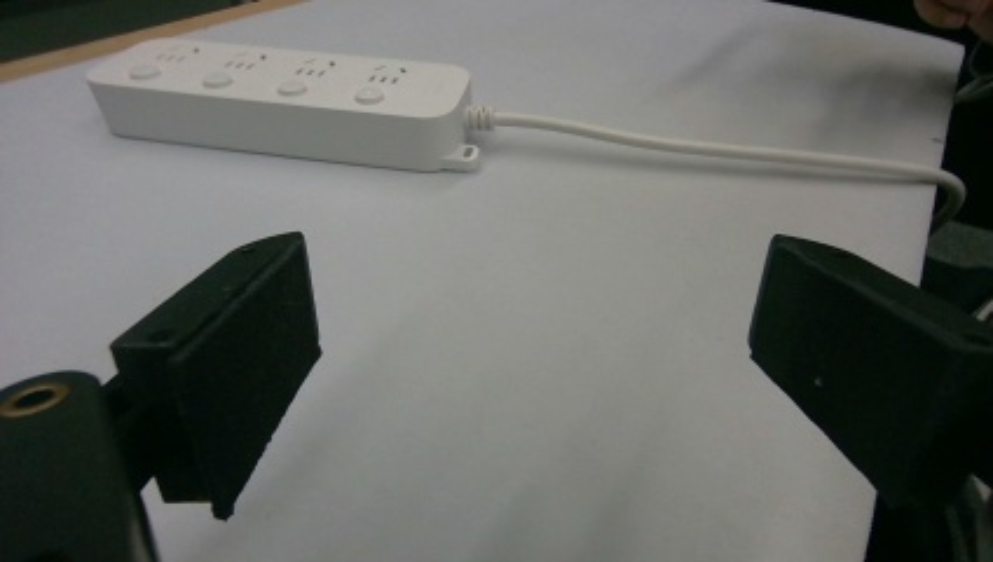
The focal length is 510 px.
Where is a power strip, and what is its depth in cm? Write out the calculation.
Pixel: (357, 111)
Edges: (87, 81), (462, 120)
Apparent span = sqrt((462 - 87)**2 + (120 - 81)**2) = 377 px
Real span ~ 19.9 cm
Depth = focal length * real span / apparent span = 510 * 19.9 / 377 = 26.9 cm
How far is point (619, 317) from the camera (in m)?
0.197
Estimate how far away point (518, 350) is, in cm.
18.5
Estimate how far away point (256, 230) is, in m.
0.230
